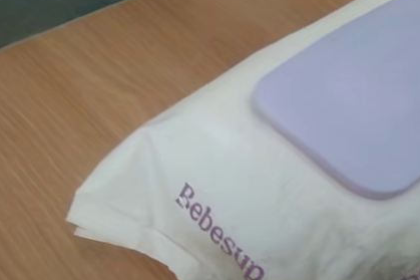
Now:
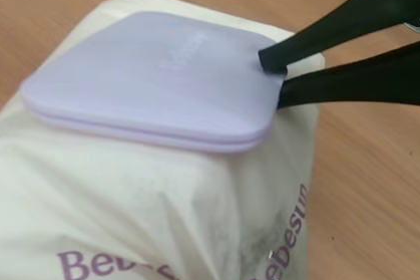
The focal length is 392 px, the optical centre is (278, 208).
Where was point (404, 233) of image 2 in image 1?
out of view
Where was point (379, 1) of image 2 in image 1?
out of view
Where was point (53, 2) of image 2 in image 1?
[282, 1]
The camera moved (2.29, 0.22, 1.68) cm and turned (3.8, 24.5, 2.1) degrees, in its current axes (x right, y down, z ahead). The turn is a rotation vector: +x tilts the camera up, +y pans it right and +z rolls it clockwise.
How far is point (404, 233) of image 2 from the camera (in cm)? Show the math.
In image 1: out of view, so can't triangulate
Depth by eye ≈ 26.4 cm
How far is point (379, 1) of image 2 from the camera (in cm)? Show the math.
In image 1: out of view, so can't triangulate
Depth by eye ≈ 10.4 cm
